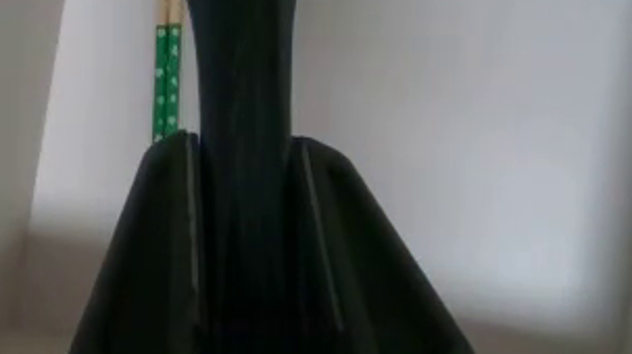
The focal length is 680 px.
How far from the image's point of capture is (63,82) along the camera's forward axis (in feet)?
1.251

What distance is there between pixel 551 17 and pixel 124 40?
0.236 meters

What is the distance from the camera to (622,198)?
402mm

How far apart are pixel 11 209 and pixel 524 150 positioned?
0.933 ft

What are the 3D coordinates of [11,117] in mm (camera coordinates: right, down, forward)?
(-160, -31, 339)

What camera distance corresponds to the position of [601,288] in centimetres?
40.4

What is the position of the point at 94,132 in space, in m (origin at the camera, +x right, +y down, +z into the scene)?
(-0.129, -0.026, 0.383)

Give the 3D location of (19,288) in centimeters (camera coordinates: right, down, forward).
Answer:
(-17.2, 6.5, 37.3)

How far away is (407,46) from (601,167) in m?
0.123

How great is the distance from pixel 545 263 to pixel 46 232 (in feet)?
0.923

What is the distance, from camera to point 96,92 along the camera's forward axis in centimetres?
38.3

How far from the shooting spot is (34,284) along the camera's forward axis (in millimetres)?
376

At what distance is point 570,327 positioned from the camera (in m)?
0.406

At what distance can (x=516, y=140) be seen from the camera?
39.9 cm

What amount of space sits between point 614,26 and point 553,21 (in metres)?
0.031

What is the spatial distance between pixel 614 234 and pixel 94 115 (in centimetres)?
29.5

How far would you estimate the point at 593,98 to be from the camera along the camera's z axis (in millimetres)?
399

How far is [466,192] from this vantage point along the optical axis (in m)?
0.399
